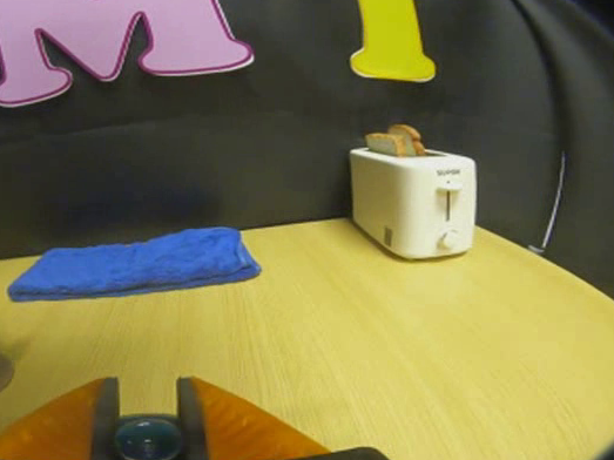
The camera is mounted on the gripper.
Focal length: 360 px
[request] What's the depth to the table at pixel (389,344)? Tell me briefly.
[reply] About 328 millimeters from the camera.
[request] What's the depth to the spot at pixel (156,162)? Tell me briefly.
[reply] About 477 millimeters from the camera.
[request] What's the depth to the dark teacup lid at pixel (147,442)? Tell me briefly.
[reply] About 86 millimeters from the camera.
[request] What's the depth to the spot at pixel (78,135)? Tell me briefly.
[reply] About 405 millimeters from the camera.
